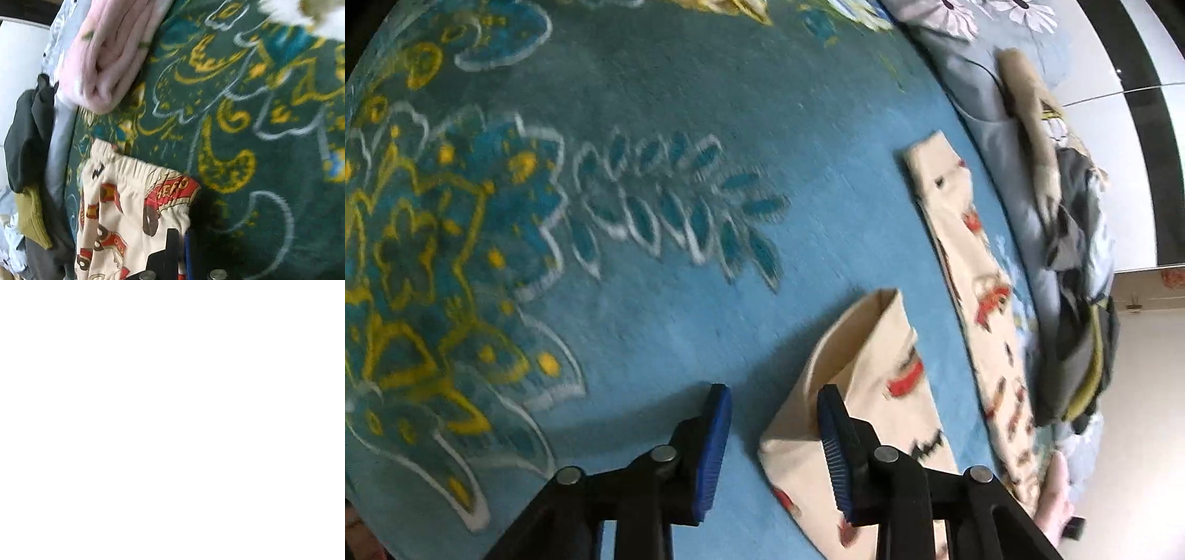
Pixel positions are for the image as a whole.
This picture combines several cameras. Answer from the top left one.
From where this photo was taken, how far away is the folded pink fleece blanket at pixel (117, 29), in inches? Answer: In this image, the depth of the folded pink fleece blanket at pixel (117, 29) is roughly 8.5in.
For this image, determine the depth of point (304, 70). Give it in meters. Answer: From where the picture was taken, point (304, 70) is about 0.115m away.
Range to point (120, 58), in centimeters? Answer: Point (120, 58) appears at a camera distance of 23.0cm.
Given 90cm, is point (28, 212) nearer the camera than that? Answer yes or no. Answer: Yes
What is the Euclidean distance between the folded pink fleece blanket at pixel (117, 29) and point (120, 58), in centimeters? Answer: Point (120, 58) lies at a distance from the folded pink fleece blanket at pixel (117, 29) of about 3.6cm.
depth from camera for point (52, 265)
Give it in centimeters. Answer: The range from the camera to point (52, 265) is 33.2cm.
